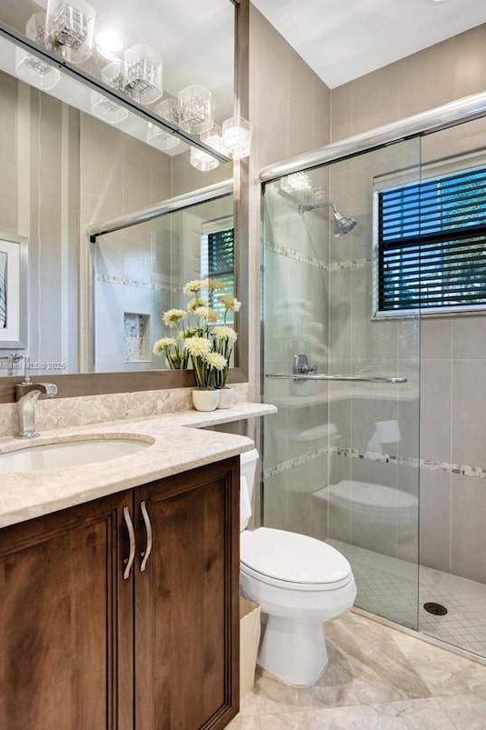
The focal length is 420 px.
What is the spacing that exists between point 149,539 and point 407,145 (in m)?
1.88

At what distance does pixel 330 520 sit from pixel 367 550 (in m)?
0.25

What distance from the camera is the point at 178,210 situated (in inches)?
67.2

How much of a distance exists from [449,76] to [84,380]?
2448 mm

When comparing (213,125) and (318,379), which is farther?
(318,379)

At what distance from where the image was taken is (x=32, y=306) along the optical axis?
1232 mm

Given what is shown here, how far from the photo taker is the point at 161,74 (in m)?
1.63

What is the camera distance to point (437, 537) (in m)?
2.32

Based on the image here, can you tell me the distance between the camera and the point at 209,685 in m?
1.08

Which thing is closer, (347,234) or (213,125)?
(213,125)

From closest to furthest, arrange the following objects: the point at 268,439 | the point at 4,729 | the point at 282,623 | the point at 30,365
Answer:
the point at 4,729 → the point at 30,365 → the point at 282,623 → the point at 268,439

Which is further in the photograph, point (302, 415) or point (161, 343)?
point (302, 415)

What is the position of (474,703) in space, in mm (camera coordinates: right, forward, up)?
(770, 1409, -1123)

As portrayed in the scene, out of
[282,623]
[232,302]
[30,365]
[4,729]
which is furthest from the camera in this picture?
[232,302]

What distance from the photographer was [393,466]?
204 centimetres

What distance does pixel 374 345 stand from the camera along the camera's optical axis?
2073mm

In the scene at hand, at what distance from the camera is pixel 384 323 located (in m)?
2.02

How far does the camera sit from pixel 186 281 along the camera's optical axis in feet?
5.74

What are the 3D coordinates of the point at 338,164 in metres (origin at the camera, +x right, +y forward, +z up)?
(0.46, 2.03, 0.97)

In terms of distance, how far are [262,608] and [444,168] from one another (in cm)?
231

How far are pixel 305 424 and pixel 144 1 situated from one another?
6.48ft

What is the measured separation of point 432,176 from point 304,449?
165cm

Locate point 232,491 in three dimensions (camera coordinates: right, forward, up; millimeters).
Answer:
(-30, 1140, -341)
